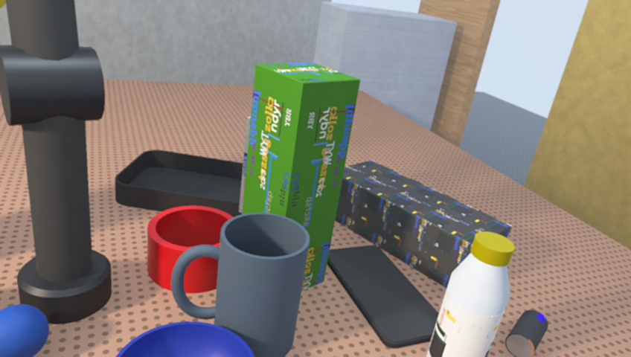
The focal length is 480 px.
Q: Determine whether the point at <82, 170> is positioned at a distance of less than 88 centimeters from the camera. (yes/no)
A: Yes
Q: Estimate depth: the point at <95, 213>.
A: 57.7 centimeters
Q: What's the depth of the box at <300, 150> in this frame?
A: 41.2 centimeters
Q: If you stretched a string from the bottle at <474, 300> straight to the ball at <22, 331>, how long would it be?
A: 33.6 centimeters
